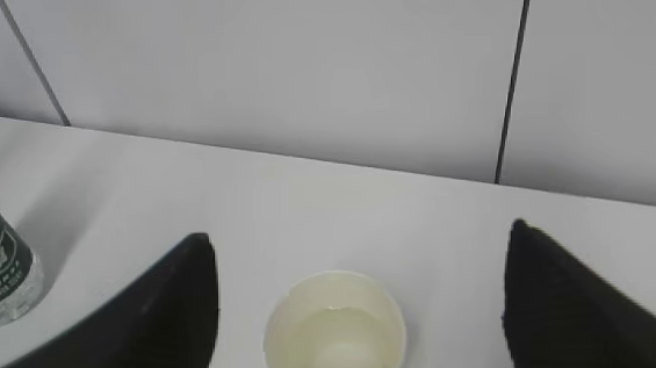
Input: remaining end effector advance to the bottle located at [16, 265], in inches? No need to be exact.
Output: Approximately 9 inches.
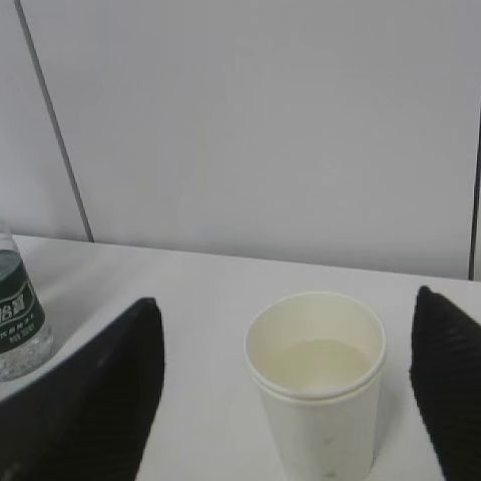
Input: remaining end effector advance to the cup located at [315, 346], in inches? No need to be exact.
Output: Approximately 5 inches.
